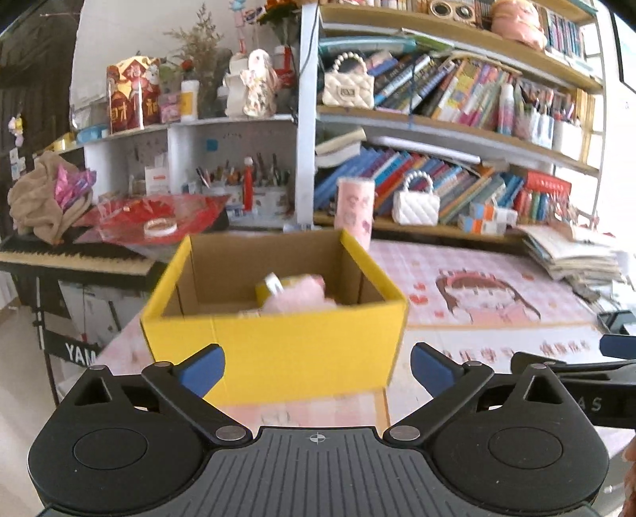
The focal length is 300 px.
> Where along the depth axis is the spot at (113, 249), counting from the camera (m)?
0.552 meters
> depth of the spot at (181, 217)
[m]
0.672 meters
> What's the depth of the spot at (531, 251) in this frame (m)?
0.692 meters
